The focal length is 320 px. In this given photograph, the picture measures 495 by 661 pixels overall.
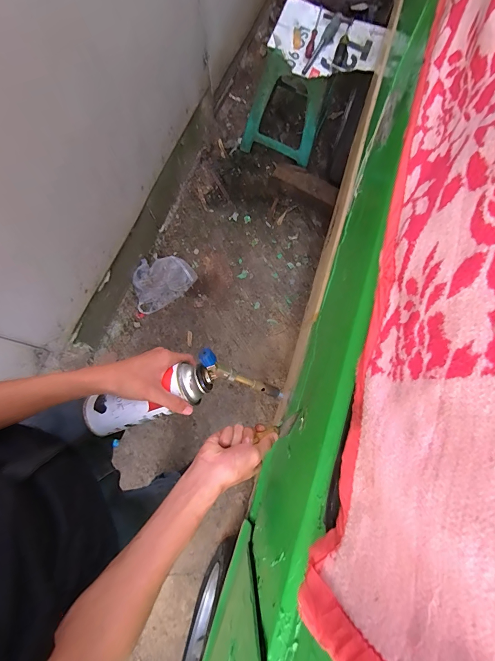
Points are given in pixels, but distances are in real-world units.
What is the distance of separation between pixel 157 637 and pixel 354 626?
1.300 metres

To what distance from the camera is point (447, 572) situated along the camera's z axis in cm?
19.0

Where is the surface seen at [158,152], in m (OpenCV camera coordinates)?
(-0.321, -0.642, 1.159)

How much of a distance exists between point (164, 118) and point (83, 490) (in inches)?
45.67

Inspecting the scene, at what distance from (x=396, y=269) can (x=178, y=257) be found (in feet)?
3.783

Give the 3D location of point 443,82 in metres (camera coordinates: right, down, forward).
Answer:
(0.251, -0.317, 0.410)

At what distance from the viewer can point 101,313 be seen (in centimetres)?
120.2

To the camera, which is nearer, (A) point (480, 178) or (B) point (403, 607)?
(B) point (403, 607)

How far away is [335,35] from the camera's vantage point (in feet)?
3.441

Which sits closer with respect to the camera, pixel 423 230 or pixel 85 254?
pixel 423 230

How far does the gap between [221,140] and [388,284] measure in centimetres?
142.0

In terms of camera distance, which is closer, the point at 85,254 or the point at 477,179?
the point at 477,179

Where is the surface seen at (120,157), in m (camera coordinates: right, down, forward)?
(-0.394, -0.536, 0.998)

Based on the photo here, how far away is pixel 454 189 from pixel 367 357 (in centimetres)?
18.1

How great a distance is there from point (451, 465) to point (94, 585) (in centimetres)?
39.0

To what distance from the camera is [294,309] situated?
1393 mm

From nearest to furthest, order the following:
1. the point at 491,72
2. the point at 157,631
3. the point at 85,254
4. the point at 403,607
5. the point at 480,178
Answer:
the point at 403,607, the point at 480,178, the point at 491,72, the point at 85,254, the point at 157,631

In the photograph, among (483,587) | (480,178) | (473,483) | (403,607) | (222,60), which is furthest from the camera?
(222,60)

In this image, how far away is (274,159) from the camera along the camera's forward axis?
1.452 metres

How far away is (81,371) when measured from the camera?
0.418 metres

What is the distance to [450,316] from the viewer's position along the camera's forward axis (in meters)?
0.260

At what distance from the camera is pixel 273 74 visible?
3.659ft

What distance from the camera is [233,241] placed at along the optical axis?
4.700 ft
